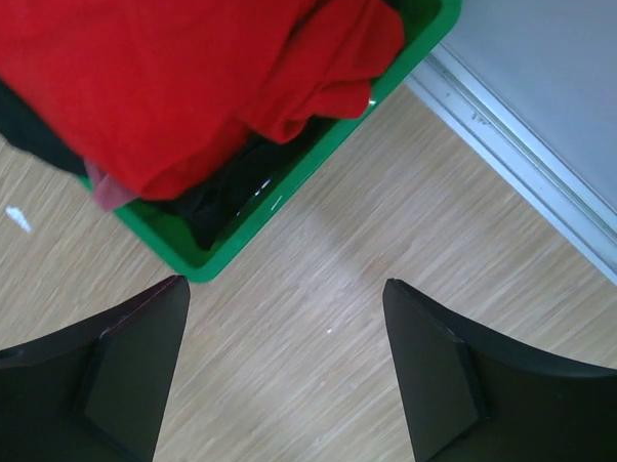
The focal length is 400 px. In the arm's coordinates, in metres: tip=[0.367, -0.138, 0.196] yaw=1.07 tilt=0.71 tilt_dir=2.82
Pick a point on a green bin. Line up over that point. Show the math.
Green bin: at (428, 11)
Where the gripper would land: (321, 220)
Gap right in the image ≈ 0.065 m
Gap up in the image ≈ 0.133 m
Image right, in the arm's axes = (cos(yaw), sin(yaw)) = (cos(1.07), sin(1.07)) = (0.480, 0.877)
Image up, in the arm's axes = (-sin(yaw), cos(yaw)) = (-0.877, 0.480)
Move = gap right * image right + gap up * image up = 0.065 * (0.480, 0.877) + 0.133 * (-0.877, 0.480) = (-0.085, 0.121) m
New position = tip + move = (0.367, -0.138) + (-0.085, 0.121) = (0.282, -0.017) m
Length of the move = sqrt((-0.085)^2 + 0.121^2) = 0.148 m
Lined up to begin with (within 0.02 m)? 0.148 >= 0.02, so no
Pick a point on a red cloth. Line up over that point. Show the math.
Red cloth: at (156, 82)
Where the gripper would land: (321, 220)
Gap right in the image ≈ -0.083 m
Gap up in the image ≈ 0.088 m
Image right, in the arm's axes = (cos(yaw), sin(yaw)) = (cos(1.07), sin(1.07)) = (0.480, 0.877)
Image up, in the arm's axes = (-sin(yaw), cos(yaw)) = (-0.877, 0.480)
Move = gap right * image right + gap up * image up = -0.083 * (0.480, 0.877) + 0.088 * (-0.877, 0.480) = (-0.117, -0.031) m
New position = tip + move = (0.367, -0.138) + (-0.117, -0.031) = (0.250, -0.169) m
Length of the move = sqrt((-0.117)^2 + (-0.031)^2) = 0.121 m
Lined up to begin with (within 0.02 m)? 0.121 >= 0.02, so no
